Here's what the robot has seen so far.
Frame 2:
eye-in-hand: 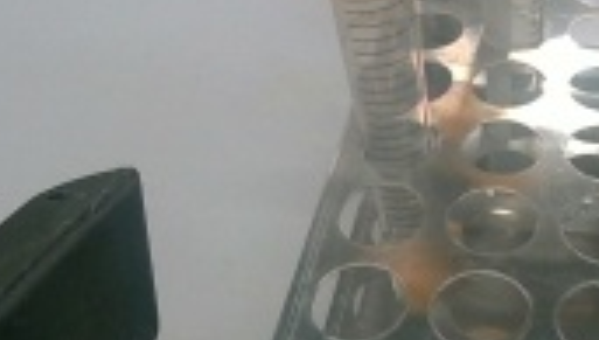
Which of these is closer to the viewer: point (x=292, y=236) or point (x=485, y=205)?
Point (x=485, y=205)
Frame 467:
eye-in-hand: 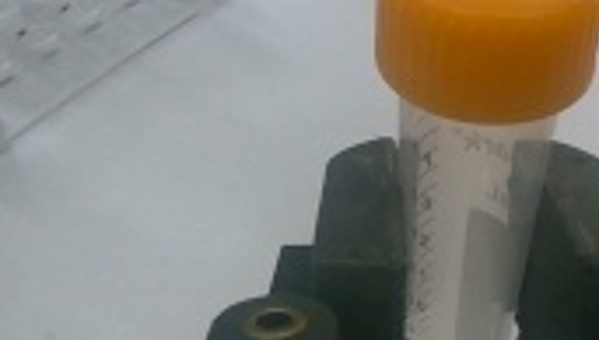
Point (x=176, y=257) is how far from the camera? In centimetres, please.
30.3 cm
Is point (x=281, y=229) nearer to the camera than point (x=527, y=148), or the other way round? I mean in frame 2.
Point (x=527, y=148)
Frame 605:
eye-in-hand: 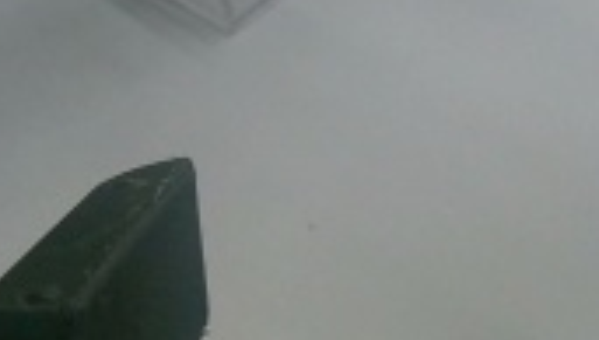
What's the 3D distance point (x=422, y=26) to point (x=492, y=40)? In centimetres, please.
2.9 cm
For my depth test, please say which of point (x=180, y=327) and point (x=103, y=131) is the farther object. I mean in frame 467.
Point (x=103, y=131)
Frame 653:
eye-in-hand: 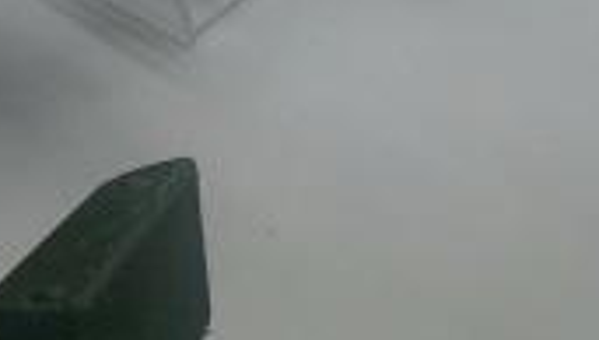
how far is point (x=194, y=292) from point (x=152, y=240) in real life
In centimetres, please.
1.4 cm
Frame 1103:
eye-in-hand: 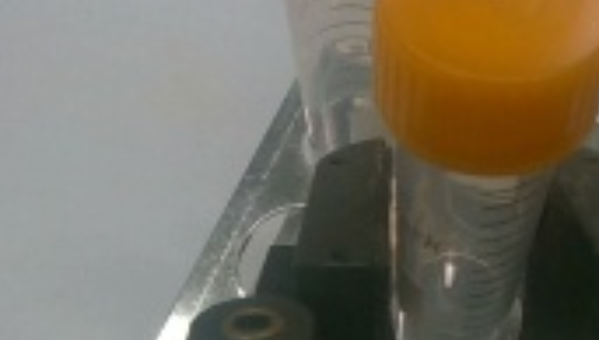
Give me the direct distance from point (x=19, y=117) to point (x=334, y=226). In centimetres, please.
16.9 cm
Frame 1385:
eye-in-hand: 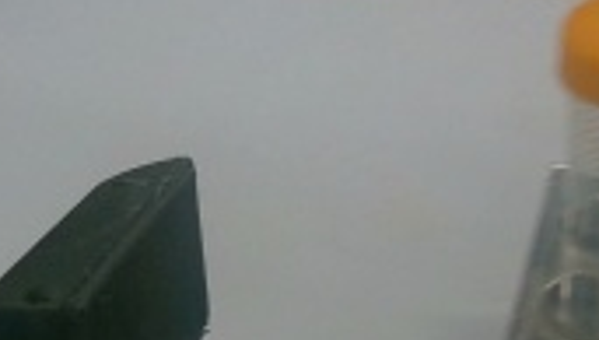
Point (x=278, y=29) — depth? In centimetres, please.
35.5 cm
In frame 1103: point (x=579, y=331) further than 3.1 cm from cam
Yep
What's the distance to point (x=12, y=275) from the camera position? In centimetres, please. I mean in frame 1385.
7.9 cm
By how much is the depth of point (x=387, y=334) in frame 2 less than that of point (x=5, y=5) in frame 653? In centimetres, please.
22.5 cm
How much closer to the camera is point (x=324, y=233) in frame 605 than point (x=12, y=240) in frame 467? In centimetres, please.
7.0 cm
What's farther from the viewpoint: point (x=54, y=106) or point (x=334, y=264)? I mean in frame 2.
Point (x=54, y=106)
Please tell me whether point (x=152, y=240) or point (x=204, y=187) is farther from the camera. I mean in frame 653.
Point (x=204, y=187)
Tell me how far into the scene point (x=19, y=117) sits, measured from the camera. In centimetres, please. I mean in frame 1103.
22.7 cm
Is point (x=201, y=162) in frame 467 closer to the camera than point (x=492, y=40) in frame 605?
Nope
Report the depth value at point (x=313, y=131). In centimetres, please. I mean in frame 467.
34.6 cm
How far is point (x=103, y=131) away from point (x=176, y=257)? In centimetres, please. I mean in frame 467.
8.6 cm
